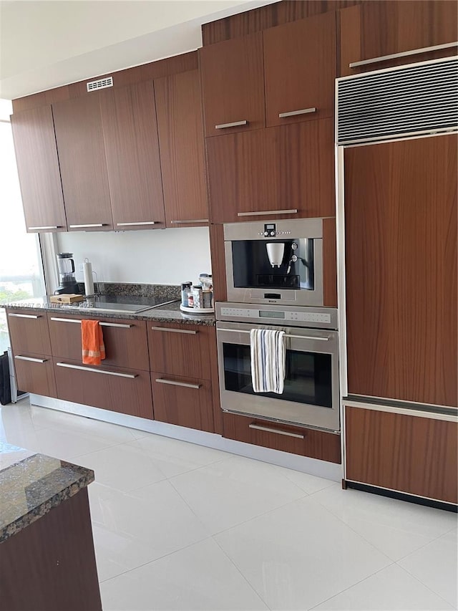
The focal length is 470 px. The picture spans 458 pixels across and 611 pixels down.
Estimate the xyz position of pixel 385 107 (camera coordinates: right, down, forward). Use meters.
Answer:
(0.67, -0.85, 2.04)

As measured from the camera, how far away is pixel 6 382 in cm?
404

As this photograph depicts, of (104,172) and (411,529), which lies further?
(104,172)

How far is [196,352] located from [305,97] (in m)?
1.54

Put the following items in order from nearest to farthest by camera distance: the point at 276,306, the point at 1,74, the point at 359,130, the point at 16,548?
1. the point at 16,548
2. the point at 359,130
3. the point at 276,306
4. the point at 1,74

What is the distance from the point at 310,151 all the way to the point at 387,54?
0.51m

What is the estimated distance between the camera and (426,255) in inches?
81.6

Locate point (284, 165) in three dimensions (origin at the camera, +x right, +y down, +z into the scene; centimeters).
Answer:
(28, -71, 240)

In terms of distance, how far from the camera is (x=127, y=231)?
356 cm

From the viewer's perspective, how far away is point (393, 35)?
6.62 ft

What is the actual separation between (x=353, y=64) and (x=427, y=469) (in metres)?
1.88

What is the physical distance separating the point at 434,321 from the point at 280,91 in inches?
52.4

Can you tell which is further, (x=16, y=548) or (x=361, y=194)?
(x=361, y=194)

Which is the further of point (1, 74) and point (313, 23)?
point (1, 74)

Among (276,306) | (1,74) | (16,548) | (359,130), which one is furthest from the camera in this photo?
(1,74)

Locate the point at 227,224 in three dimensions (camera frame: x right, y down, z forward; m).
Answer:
(-0.01, -0.45, 2.63)

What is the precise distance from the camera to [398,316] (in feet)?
7.16

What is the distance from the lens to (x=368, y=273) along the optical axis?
2229 mm

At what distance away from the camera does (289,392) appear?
103 inches

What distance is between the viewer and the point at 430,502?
7.42ft

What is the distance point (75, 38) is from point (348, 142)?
6.06 feet

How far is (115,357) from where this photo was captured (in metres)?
3.28

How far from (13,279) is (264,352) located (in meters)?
2.80
